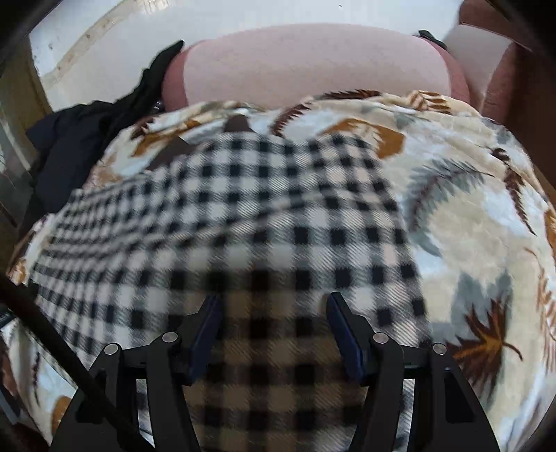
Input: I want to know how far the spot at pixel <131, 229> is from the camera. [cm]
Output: 17.6
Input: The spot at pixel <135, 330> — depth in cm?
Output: 10.7
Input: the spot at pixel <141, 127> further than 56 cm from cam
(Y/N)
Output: N.
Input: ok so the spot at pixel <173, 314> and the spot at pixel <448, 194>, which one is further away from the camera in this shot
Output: spot at pixel <448, 194>
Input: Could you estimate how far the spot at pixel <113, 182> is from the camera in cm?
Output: 30.1
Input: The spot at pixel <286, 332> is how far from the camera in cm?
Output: 11.3
